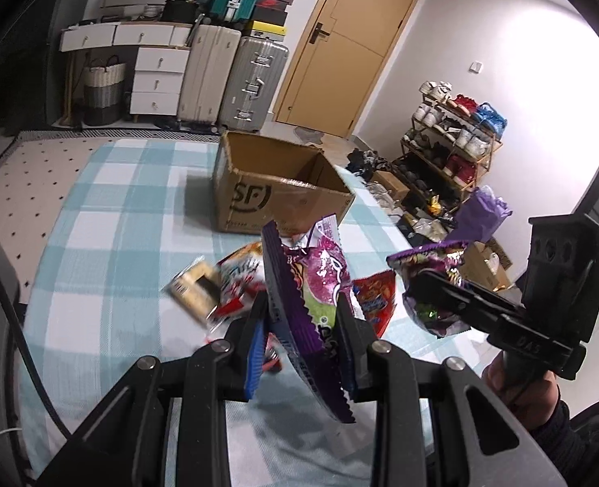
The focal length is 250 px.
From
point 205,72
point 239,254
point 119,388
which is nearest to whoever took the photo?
point 119,388

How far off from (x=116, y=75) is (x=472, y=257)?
2.513 meters

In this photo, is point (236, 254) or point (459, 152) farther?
point (459, 152)

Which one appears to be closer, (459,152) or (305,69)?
(459,152)

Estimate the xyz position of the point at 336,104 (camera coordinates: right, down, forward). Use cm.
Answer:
(37.8, -143.2, 227.6)

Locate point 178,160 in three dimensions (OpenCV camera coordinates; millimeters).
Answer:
(-257, -174, 465)

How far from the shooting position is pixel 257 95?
1503 millimetres

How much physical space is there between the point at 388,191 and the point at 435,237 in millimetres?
546

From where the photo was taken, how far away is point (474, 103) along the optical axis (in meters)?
1.209

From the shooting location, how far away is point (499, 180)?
4.317 ft

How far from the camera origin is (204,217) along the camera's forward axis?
0.380 meters

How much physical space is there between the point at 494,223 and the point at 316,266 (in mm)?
1570

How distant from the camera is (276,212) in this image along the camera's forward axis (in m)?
0.365

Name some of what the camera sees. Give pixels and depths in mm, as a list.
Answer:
- purple candy bag [309, 304]: 105 mm
- box [275, 190]: 337 mm

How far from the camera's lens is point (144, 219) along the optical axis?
1.074 ft

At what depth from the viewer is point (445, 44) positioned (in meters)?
1.423

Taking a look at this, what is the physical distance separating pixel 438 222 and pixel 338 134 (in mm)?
1803

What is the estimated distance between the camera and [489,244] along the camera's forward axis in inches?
51.51
